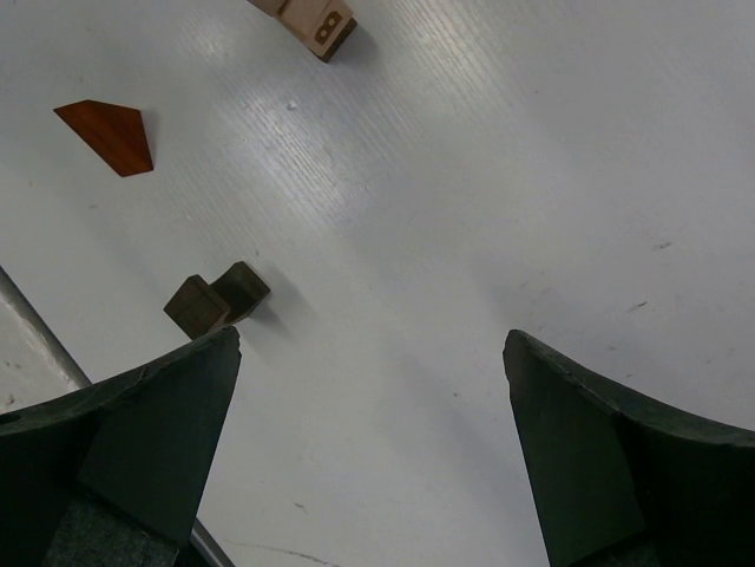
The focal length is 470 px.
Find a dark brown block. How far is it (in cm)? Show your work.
Position in the image: (111, 129)
Edges: (93, 150), (134, 109)
Apparent size = sqrt((134 - 93)^2 + (150 - 109)^2) = 58 px
True size: about 3.9 cm
Distance from the camera = focal length * true size / apparent size = 470 * 3.9 / 58 = 31.6 cm
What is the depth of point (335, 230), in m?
0.30
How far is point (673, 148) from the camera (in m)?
0.25
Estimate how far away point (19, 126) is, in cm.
34.5
